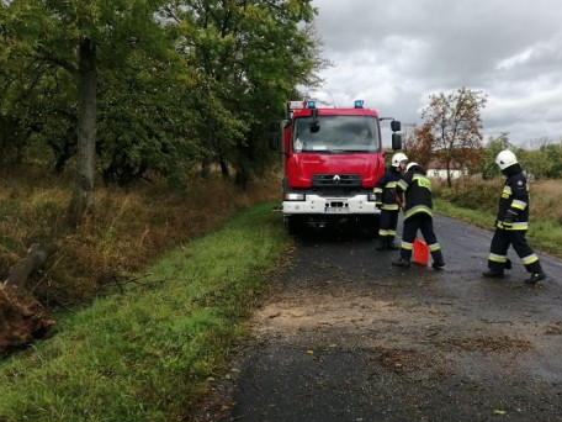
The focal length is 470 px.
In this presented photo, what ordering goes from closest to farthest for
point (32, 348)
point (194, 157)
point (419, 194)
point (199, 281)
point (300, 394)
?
point (300, 394) → point (32, 348) → point (199, 281) → point (419, 194) → point (194, 157)

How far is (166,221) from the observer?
11.6 m

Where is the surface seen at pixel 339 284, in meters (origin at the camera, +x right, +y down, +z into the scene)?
(0.89, 1.11, 7.01)

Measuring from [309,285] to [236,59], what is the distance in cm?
1396

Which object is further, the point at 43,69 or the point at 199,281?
the point at 43,69

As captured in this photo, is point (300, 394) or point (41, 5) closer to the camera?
point (300, 394)

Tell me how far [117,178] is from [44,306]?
1017 cm

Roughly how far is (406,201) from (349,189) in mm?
2059

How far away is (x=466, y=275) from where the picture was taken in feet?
24.1

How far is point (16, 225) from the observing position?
8.09 metres

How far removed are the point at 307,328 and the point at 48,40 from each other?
632 centimetres

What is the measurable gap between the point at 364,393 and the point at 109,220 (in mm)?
7507

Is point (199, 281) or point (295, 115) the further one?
point (295, 115)

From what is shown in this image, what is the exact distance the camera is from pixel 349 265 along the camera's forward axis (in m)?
8.27

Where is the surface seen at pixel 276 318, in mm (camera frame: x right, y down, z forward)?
(-43, 1260, 5472)

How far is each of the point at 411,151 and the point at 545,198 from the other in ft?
35.9

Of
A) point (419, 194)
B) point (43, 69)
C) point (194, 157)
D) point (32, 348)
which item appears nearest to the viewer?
point (32, 348)

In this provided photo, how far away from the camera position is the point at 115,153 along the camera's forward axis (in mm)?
13759

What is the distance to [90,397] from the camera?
3.43m

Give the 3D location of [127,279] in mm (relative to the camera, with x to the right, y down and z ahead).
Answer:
(-2411, 1086, 7591)

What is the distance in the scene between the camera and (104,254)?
806cm

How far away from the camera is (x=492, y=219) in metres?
15.6

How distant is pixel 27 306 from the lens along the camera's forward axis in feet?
17.5
